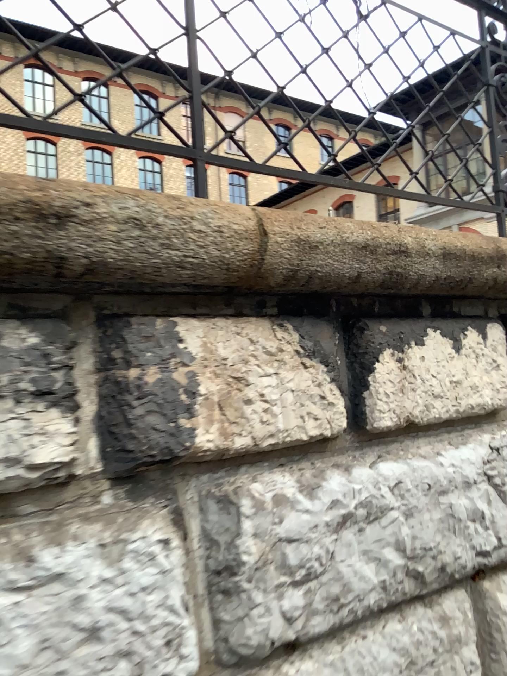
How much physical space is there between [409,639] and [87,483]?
38.1 inches

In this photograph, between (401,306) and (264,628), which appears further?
(401,306)

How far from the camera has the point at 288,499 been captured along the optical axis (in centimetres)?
134

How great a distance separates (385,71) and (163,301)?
1.19 meters

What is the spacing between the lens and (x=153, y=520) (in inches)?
46.0

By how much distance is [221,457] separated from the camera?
133 cm

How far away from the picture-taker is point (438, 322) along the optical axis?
5.89 ft

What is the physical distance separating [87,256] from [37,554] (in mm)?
552

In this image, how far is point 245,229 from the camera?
1.23m

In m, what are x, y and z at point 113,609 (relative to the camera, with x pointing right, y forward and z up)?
(-0.27, 1.07, -0.53)

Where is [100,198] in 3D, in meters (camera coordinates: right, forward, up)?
(-0.28, 1.04, 0.25)

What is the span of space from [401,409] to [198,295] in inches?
27.8

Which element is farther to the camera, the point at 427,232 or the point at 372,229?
the point at 427,232

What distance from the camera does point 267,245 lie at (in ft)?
4.13

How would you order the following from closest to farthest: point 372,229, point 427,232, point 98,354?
1. point 98,354
2. point 372,229
3. point 427,232

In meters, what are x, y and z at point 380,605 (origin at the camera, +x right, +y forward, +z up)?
(0.33, 1.46, -0.71)

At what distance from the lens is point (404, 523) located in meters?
1.52

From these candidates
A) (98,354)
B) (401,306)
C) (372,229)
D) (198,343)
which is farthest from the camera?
(401,306)

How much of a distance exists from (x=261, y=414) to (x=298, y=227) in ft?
1.48

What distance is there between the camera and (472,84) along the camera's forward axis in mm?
2137

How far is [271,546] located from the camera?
1.29 metres

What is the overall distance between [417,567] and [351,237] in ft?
2.98

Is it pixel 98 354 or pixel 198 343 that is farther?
pixel 198 343
